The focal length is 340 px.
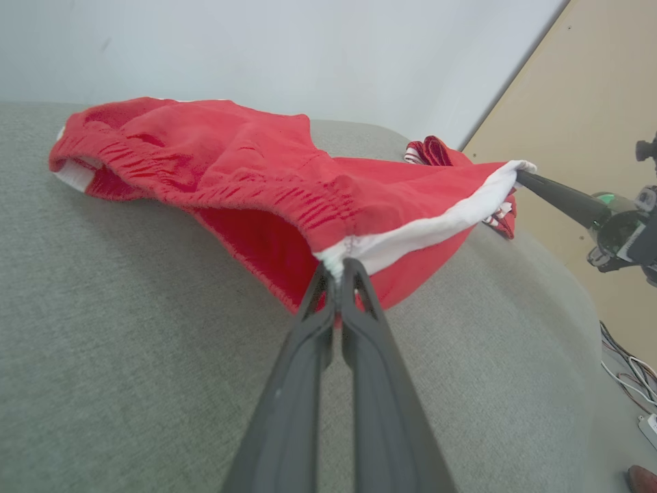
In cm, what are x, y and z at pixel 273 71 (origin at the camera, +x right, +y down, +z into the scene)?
(-9.0, -28.9, 55.3)

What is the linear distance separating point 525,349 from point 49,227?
0.348m

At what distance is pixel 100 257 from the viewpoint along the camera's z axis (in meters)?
0.160

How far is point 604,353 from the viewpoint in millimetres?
1023

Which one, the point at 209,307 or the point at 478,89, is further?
the point at 478,89

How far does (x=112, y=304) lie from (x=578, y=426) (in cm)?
34.0

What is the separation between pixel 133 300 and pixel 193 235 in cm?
5.5

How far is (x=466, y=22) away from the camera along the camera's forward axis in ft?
2.586

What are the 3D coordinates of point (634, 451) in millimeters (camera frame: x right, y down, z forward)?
(751, 502, 729)

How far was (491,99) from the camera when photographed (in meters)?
1.173

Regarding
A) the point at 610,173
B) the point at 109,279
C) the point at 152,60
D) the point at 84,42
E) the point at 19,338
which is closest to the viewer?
the point at 19,338

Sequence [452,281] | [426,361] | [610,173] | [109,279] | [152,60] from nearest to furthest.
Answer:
[109,279] → [426,361] → [452,281] → [152,60] → [610,173]

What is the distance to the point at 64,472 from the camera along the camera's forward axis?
10.0 centimetres

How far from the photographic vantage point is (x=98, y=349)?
5.10 inches

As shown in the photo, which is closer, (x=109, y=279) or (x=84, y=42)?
(x=109, y=279)

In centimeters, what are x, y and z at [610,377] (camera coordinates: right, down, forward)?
(85.4, 39.6, 93.1)

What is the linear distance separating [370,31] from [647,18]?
93.8cm

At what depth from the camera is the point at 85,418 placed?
11.2 centimetres

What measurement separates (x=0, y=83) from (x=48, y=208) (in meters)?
0.299

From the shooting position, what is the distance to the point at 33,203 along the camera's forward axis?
16.7 centimetres

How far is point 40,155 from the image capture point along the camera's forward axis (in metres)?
0.198

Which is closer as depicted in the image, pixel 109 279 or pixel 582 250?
pixel 109 279

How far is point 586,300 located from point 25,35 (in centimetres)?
76.1
